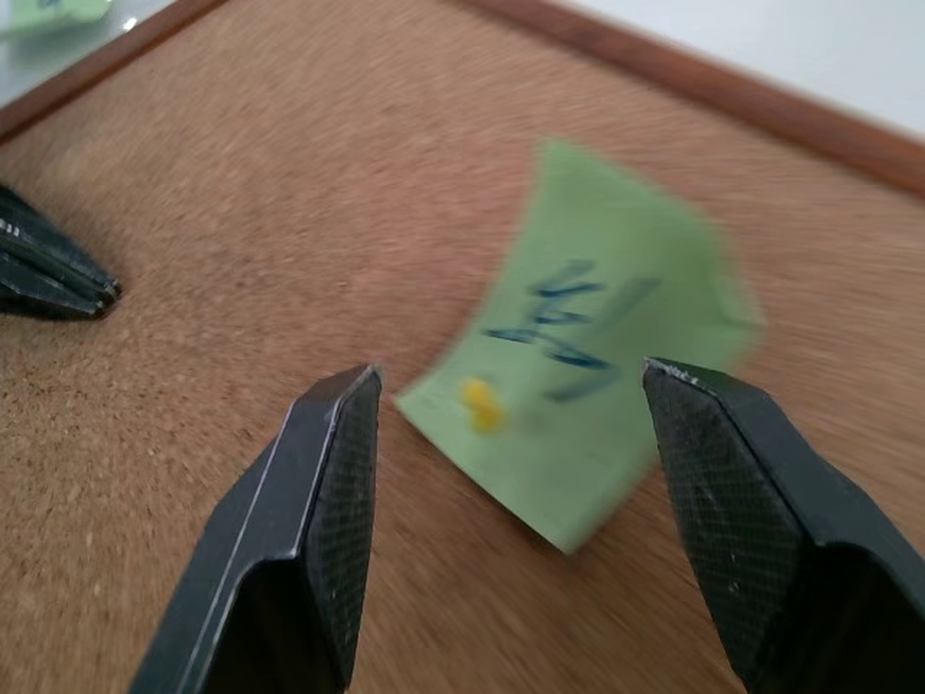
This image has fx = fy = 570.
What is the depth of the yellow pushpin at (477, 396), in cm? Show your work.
True size ≈ 1.4 cm
Endpoints: (468, 378), (494, 430)
Size in pixels = √((494 - 468)² + (430 - 378)²) = 58 px
Depth = focal length × true size / size in pixels = 570 × 1.4 / 58 = 13.8 cm
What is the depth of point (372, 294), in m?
0.15
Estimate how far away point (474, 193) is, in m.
0.17
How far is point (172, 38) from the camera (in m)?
0.24
